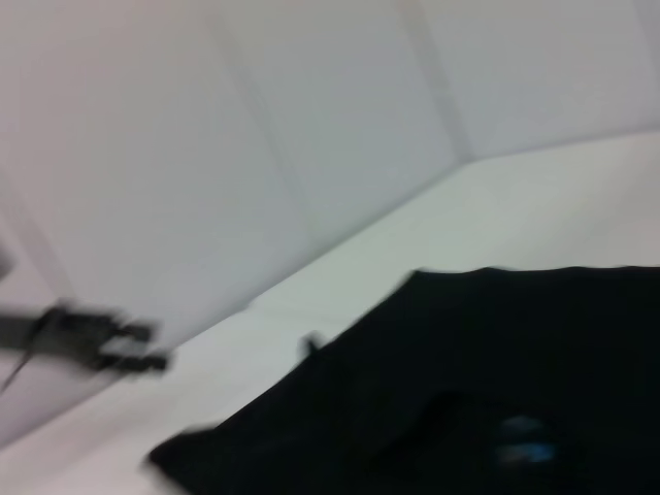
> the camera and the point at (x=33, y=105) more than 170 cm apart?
No.
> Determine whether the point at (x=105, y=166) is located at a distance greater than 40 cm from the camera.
Yes.
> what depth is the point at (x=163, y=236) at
Approximately 86.4 cm.
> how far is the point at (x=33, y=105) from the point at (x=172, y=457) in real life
Approximately 46.2 cm.
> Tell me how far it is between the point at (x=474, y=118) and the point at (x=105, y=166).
Approximately 67.7 cm.
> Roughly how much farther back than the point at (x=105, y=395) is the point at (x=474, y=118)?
Approximately 37.5 cm.
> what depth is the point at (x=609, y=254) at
Approximately 62.6 cm.
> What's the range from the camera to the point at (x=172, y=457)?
Approximately 56.5 cm.
